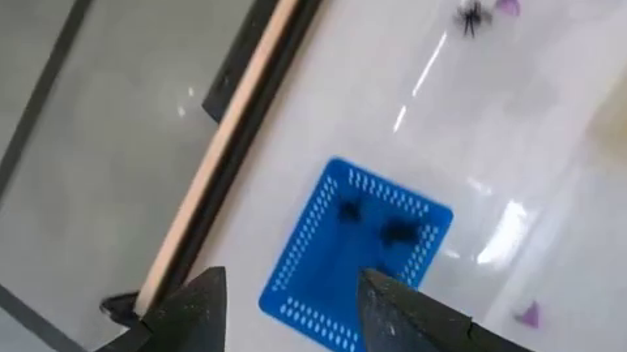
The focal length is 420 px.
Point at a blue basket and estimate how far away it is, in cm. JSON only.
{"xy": [371, 226], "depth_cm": 40.8}
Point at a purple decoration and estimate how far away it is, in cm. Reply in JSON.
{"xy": [507, 4], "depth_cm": 38.7}
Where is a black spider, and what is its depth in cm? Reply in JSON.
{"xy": [473, 13], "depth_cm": 39.4}
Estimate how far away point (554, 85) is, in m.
0.37
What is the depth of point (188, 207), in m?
0.46
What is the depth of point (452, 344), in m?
0.07
